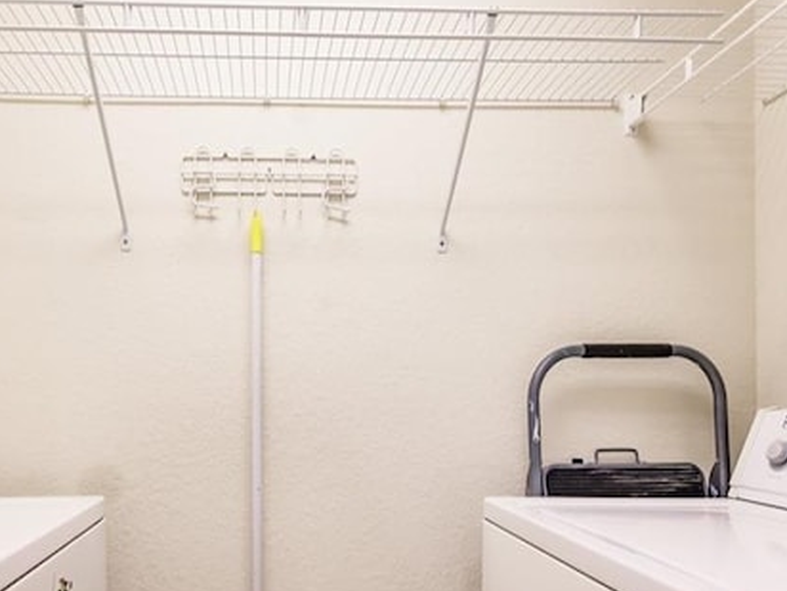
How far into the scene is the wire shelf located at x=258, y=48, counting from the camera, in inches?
about 49.6 in
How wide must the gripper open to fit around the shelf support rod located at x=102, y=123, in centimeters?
about 1.3 cm
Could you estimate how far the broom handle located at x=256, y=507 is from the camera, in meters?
about 1.264 m
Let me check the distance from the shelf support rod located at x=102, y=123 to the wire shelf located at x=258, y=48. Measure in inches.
about 12.6 in
